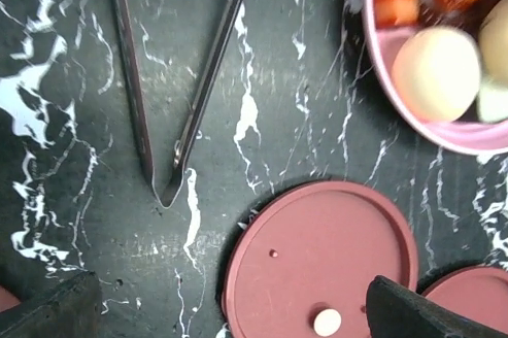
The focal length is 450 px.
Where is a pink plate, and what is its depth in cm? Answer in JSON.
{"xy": [470, 138], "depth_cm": 30.6}
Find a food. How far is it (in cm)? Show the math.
Location: (437, 64)
Edges: (435, 27), (435, 121)
Apparent span = 121 − 27 = 94 px
Physical span ≈ 5.5 cm
Depth = focal length × physical span ÷ apparent span = 450 × 5.5 ÷ 94 = 26.3 cm
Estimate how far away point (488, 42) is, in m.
0.264
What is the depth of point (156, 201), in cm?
27.0
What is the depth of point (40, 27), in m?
0.230
